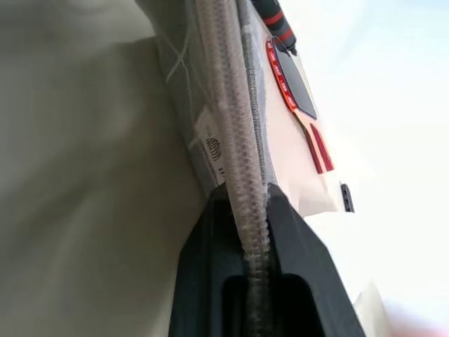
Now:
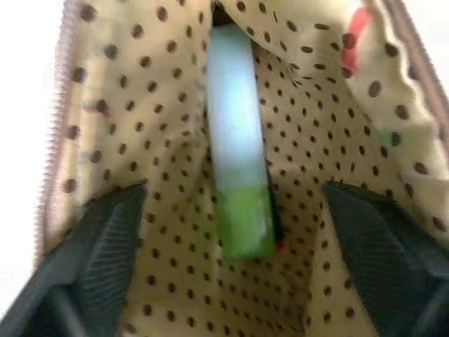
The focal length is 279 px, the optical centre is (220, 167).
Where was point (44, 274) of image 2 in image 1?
on the gripper
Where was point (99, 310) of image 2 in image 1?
on the gripper
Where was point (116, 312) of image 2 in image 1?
on the gripper
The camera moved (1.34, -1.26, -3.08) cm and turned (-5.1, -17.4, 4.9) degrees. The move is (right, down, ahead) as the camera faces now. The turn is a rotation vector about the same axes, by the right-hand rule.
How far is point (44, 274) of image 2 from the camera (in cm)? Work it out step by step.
In image 1: it moves with the camera, so can't triangulate
Depth by eye ≈ 5.6 cm
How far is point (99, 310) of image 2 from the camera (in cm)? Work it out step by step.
In image 1: it moves with the camera, so can't triangulate
Depth by eye ≈ 6.2 cm
